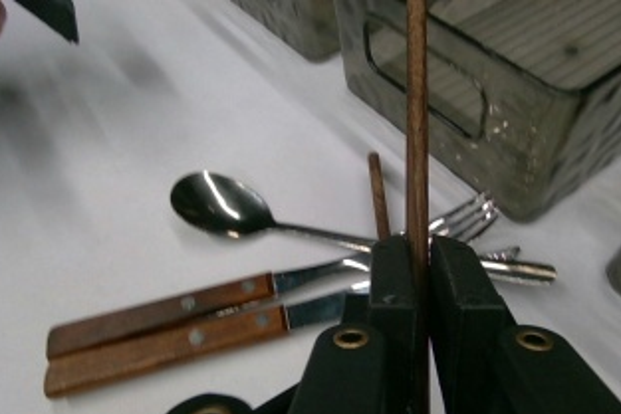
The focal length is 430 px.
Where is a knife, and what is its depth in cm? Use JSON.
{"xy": [84, 371], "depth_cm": 17.0}
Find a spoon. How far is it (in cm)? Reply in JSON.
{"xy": [215, 203], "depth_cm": 21.4}
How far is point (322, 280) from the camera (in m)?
0.193
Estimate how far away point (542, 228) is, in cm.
20.3
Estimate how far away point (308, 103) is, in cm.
26.8
